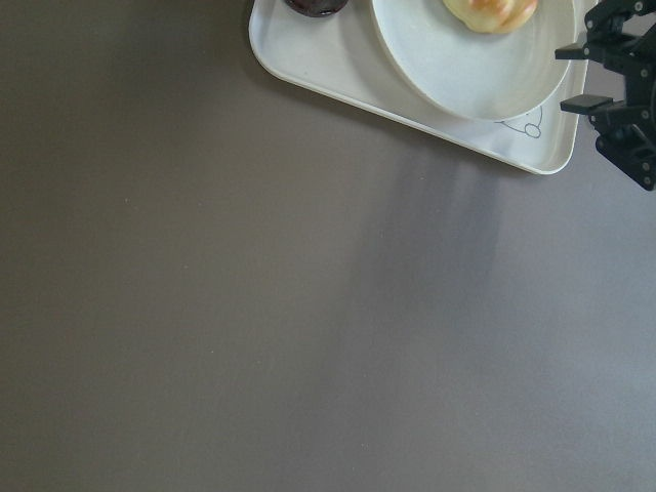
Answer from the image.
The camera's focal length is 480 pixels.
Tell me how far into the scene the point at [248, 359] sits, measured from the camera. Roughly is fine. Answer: ~35 centimeters
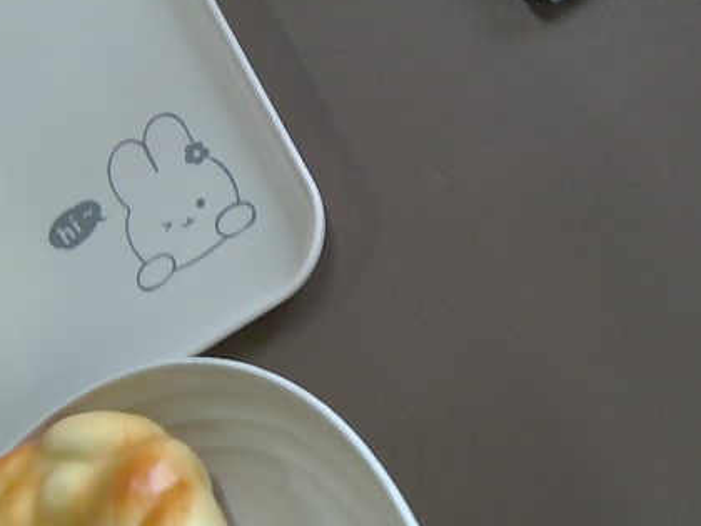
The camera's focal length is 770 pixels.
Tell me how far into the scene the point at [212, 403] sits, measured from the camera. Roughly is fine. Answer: ~22 centimeters
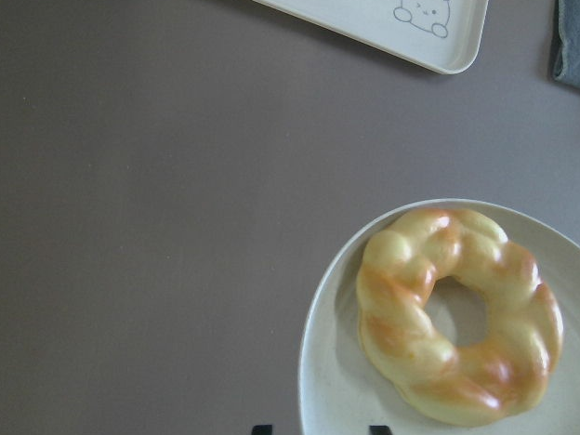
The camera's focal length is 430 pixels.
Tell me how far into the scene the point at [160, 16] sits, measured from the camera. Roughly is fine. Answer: ~33 centimeters
